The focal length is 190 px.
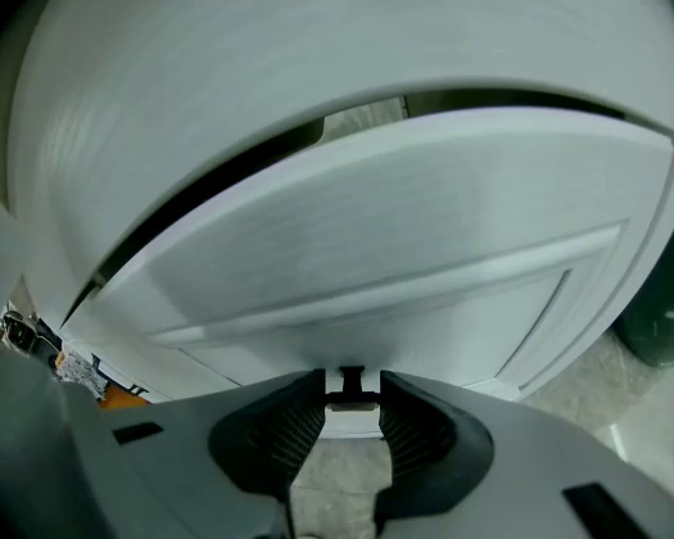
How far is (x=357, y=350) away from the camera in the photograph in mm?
103

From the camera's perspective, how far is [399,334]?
0.306ft

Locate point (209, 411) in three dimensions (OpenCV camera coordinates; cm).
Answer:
(-5.0, 5.4, 5.8)

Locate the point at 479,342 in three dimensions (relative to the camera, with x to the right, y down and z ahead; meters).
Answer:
(0.085, 0.044, 0.094)

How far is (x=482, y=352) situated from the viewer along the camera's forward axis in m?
0.100

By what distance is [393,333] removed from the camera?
0.093 m

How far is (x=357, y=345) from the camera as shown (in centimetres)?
10.0

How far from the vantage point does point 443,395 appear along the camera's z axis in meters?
0.068

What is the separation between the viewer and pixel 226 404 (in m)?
0.065

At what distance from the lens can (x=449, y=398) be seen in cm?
6.5

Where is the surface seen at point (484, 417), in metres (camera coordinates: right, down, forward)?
(0.052, 0.054, 0.047)

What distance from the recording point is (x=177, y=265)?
0.079 m
